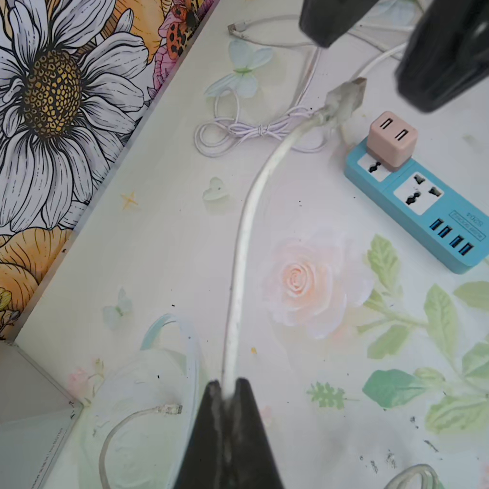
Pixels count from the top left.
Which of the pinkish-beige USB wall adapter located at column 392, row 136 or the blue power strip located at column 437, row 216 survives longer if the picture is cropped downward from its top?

the blue power strip

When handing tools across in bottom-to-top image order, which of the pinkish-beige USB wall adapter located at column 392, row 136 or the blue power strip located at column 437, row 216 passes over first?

the blue power strip

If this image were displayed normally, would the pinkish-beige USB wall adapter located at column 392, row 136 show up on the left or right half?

right

